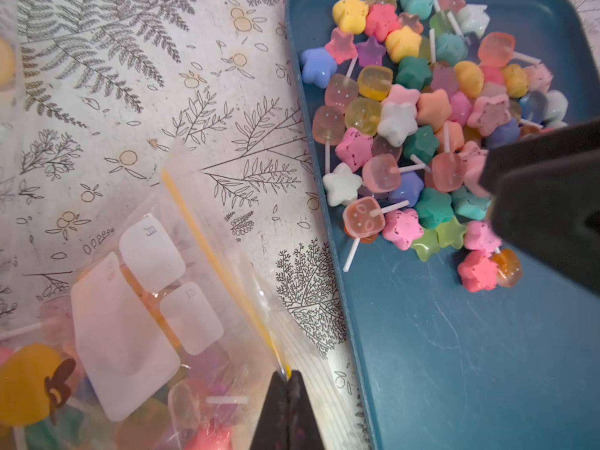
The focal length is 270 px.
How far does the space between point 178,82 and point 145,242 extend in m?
0.09

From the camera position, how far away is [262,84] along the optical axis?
0.17 m

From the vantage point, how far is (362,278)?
160mm

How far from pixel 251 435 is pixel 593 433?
0.778 feet

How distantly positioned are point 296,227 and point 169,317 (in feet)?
0.27

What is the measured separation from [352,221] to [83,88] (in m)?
0.16

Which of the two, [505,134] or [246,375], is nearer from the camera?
[246,375]

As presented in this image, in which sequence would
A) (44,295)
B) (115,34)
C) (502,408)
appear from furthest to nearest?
(502,408) → (115,34) → (44,295)

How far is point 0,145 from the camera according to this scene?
127 mm

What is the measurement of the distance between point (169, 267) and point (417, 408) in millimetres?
162

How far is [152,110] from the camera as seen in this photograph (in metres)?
0.15

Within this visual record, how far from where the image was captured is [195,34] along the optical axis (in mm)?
163

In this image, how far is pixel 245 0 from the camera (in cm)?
17.5

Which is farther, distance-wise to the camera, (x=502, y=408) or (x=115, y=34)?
(x=502, y=408)

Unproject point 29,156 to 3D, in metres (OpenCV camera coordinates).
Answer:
(-0.138, -0.033, 0.130)

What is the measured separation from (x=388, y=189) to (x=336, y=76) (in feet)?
0.25

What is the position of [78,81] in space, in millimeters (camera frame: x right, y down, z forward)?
(-121, -73, 141)

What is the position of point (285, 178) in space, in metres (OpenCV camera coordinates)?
(-0.009, -0.027, 0.165)

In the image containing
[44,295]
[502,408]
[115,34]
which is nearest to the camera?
[44,295]

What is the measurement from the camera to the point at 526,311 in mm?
192

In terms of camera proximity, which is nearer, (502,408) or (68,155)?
(68,155)

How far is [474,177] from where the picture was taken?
0.17 meters

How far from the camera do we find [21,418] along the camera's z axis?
11.0 centimetres
